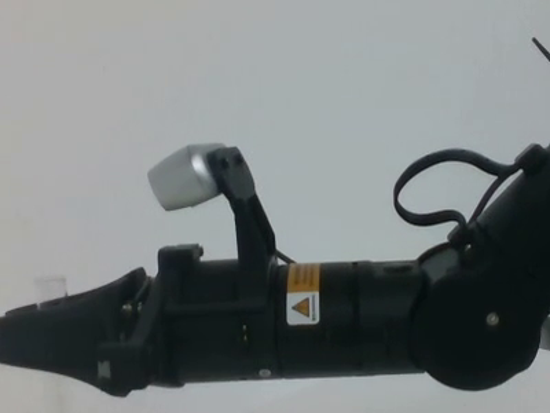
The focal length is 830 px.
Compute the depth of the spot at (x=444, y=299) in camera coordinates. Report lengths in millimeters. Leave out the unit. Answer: 338
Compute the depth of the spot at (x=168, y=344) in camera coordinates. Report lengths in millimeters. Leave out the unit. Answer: 355
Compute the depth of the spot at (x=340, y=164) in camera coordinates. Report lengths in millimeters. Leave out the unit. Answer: 615
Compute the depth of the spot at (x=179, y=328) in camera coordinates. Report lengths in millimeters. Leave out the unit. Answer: 354
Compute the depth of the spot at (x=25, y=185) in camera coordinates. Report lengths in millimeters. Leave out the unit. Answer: 467
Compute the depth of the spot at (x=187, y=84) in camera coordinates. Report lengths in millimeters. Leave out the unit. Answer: 523
